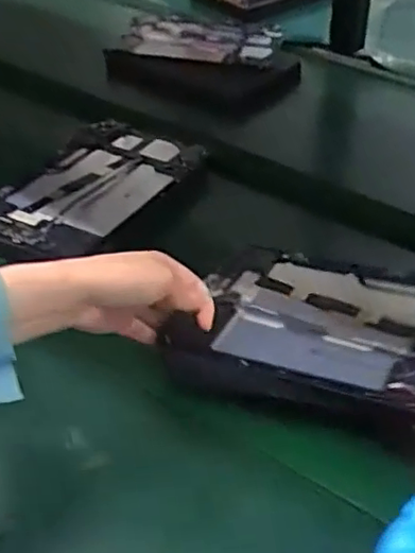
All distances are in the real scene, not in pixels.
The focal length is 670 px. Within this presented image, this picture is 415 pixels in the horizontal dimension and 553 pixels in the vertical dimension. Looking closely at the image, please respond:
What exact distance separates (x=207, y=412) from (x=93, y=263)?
0.513ft

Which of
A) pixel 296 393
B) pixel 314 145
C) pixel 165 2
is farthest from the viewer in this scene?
pixel 165 2

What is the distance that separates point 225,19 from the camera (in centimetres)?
115.0

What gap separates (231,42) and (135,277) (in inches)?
27.51

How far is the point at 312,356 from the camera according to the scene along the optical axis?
48.4 centimetres

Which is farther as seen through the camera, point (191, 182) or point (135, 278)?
point (191, 182)

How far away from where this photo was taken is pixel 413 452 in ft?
1.567

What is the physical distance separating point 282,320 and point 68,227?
0.269 meters

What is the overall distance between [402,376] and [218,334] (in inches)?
5.63

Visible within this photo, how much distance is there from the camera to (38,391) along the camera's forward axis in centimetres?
50.6

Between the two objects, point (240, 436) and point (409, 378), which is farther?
point (240, 436)

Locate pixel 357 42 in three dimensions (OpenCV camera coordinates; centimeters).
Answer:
(22.2, -34.4, 102.2)

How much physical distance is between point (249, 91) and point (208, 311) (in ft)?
1.675

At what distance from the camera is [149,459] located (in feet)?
1.643

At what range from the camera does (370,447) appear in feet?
1.602

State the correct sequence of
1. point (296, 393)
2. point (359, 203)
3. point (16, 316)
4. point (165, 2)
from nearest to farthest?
point (16, 316), point (296, 393), point (359, 203), point (165, 2)

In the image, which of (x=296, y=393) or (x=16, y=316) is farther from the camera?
(x=296, y=393)

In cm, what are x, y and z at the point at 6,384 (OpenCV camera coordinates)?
(-12.5, 6.8, 42.3)

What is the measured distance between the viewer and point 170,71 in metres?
0.993

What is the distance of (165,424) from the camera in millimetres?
512

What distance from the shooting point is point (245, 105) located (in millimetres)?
925

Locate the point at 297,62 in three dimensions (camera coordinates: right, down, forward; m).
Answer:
(0.132, -0.309, 1.002)

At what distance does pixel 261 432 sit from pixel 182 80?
0.609 meters
